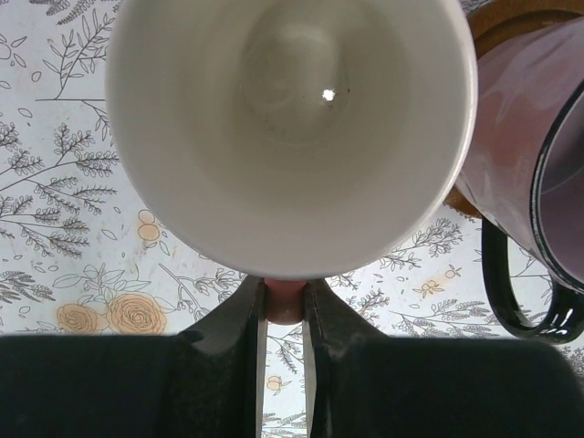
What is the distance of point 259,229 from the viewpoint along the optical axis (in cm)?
9.3

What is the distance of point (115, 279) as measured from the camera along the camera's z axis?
22.2 cm

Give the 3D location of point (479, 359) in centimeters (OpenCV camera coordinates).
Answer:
(1.7, 1.3, 3.3)

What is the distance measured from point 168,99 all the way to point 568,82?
4.03 inches

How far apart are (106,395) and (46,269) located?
236 millimetres

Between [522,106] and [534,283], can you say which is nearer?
[522,106]

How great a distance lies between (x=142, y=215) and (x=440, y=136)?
6.85 inches

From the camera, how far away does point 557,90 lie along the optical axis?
94mm

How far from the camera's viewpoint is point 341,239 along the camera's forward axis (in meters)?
0.091

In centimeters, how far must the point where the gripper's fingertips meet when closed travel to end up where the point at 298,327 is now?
9.9

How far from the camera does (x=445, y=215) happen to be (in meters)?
0.203

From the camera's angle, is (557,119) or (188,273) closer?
(557,119)

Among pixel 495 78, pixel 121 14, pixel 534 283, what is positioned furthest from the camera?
pixel 534 283

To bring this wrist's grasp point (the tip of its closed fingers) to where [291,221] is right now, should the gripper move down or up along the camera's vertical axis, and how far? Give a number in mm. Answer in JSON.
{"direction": "up", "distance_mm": 19}

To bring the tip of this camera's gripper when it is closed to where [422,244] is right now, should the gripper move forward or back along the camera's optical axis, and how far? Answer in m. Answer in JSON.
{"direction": "forward", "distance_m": 0.061}

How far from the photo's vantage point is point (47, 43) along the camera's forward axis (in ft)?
0.559

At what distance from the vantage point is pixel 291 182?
4.31 inches

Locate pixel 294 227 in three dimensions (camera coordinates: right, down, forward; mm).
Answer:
(0, 1, 95)

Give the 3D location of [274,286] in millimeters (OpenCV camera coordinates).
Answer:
(-7, 21, 119)

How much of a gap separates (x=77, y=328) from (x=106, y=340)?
0.249 m

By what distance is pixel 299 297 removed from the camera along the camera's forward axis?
4.75 inches

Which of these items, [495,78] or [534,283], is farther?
[534,283]

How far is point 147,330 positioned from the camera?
238mm

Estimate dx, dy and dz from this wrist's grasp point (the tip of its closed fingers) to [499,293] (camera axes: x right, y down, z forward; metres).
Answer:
(0.097, 0.013, 0.011)

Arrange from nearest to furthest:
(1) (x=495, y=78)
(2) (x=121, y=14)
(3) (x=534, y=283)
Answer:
(2) (x=121, y=14) < (1) (x=495, y=78) < (3) (x=534, y=283)

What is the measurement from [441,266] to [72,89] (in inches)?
8.92

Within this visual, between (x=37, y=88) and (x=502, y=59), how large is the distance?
0.215 metres
